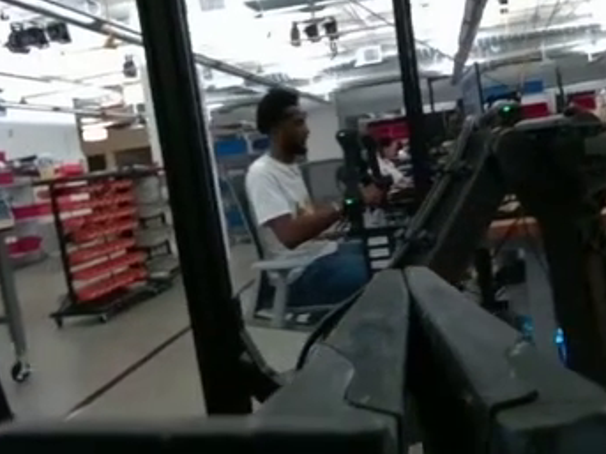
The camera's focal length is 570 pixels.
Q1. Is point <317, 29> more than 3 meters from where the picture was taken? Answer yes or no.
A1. Yes

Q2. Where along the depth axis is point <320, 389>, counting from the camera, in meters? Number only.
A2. 0.06

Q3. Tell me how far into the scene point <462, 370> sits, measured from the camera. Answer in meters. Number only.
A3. 0.07

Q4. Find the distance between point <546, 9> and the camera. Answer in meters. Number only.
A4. 4.30

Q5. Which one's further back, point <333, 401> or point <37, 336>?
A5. point <37, 336>

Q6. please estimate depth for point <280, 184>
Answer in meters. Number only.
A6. 2.26

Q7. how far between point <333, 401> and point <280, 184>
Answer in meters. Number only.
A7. 2.21

